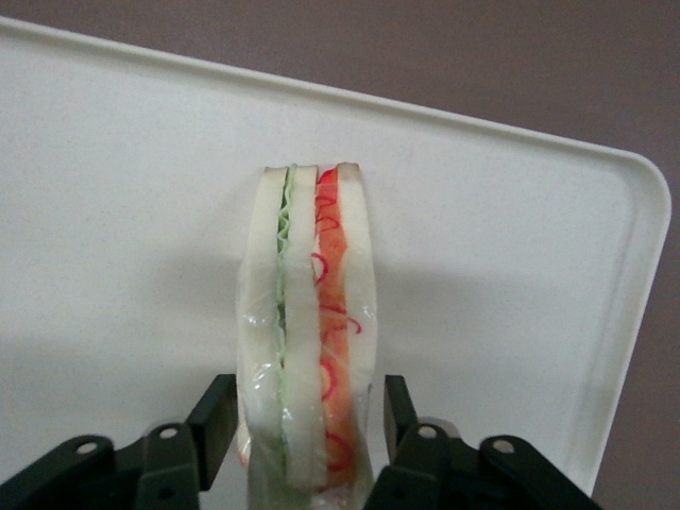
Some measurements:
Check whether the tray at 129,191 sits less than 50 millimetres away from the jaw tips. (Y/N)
N
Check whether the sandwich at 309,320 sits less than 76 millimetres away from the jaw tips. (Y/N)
Y
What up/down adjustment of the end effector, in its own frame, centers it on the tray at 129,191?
up: 79 millimetres
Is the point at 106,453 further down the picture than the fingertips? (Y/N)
Y
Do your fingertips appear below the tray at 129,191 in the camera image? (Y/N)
Y
